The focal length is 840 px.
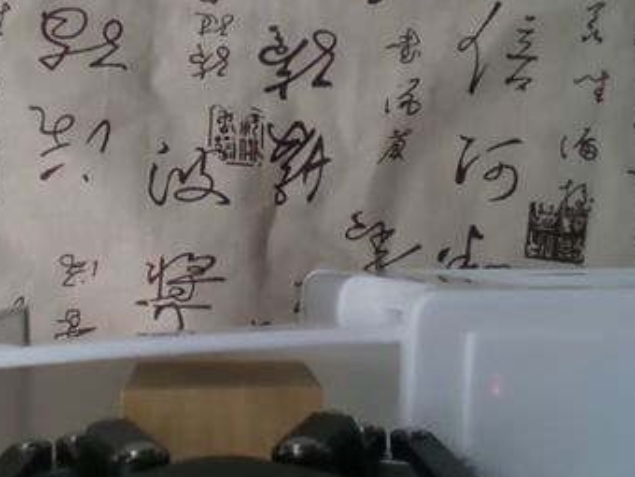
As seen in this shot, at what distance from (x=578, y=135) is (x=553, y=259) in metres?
0.07

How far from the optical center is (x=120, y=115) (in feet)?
1.32

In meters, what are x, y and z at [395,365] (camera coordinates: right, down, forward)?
(0.021, 0.035, 0.238)

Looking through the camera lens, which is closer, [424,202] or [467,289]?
[467,289]

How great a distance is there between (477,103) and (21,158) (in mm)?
229

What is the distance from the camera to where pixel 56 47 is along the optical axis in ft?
1.30

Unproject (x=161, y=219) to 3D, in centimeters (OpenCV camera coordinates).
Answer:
(-7.5, -0.9, 40.1)

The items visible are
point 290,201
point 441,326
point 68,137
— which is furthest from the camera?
point 290,201

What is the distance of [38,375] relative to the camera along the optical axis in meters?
0.29

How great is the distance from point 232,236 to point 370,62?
0.11 meters

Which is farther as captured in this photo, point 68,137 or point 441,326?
point 68,137

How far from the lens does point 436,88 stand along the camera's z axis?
431 mm

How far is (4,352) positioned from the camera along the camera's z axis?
0.22 meters

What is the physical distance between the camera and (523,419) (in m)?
0.23

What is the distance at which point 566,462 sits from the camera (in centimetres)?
23.4

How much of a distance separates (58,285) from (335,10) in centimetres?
19.5

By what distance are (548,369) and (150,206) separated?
224 mm

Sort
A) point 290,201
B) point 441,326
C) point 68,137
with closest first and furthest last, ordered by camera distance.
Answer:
point 441,326
point 68,137
point 290,201

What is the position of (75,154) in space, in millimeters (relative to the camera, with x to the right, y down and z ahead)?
(-116, -40, 395)

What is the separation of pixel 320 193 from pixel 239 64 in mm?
76

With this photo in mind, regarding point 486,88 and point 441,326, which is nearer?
point 441,326

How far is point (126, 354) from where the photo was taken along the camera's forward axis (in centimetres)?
21.4

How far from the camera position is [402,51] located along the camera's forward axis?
0.43m
